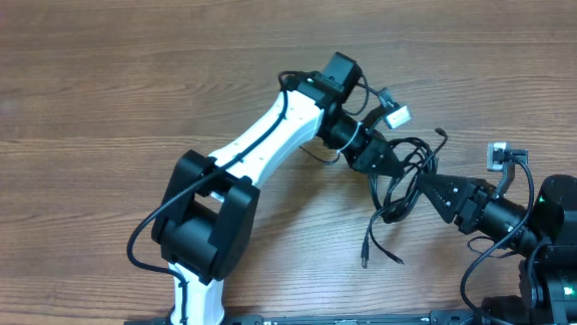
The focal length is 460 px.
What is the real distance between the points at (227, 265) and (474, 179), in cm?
38.0
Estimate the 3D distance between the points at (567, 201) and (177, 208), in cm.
43.5
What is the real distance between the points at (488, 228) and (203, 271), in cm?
37.2
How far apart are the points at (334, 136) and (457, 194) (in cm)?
20.3
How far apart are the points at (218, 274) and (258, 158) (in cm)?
13.1
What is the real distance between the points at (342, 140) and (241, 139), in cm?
22.7
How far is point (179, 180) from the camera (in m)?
0.48
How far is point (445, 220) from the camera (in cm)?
63.0
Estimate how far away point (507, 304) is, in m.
0.70
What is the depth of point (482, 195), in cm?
59.5
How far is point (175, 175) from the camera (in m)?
0.48
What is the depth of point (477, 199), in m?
0.60
